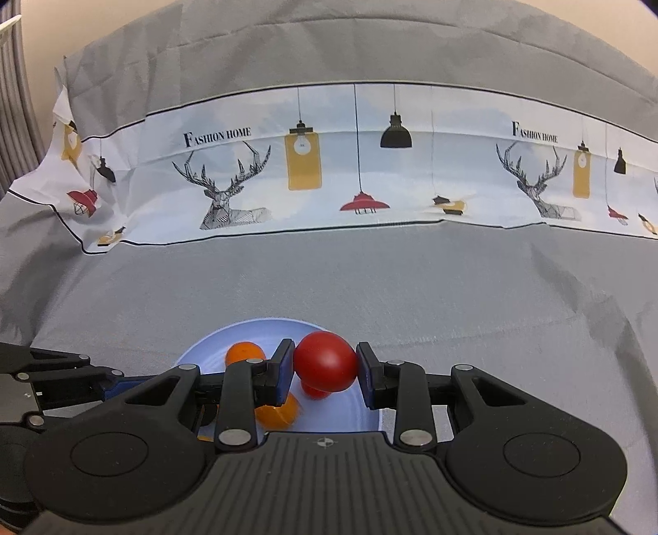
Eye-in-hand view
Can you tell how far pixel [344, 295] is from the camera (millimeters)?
365 mm

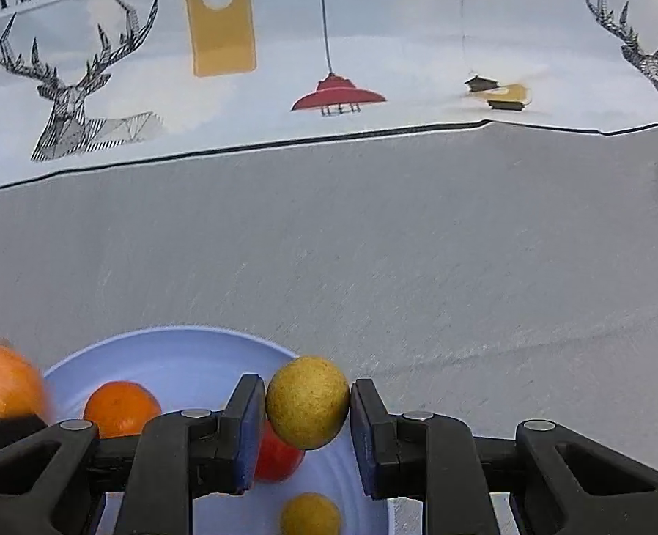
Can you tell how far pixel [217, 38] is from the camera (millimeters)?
496 mm

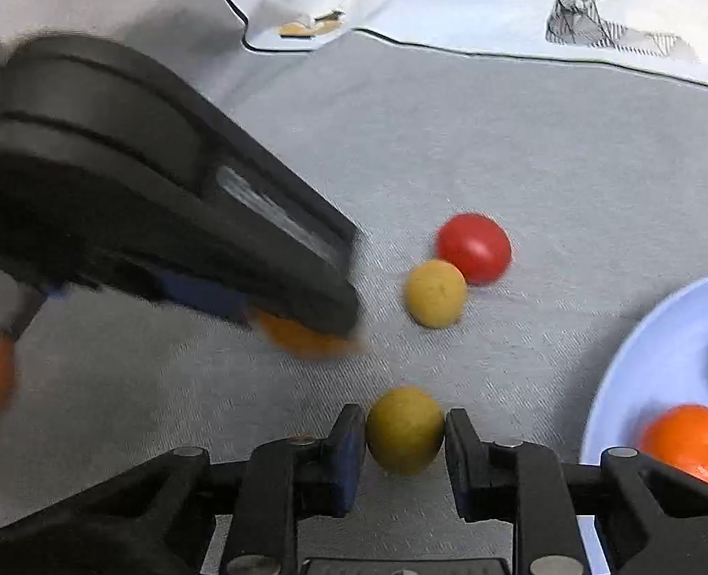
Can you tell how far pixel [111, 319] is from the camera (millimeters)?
258 mm

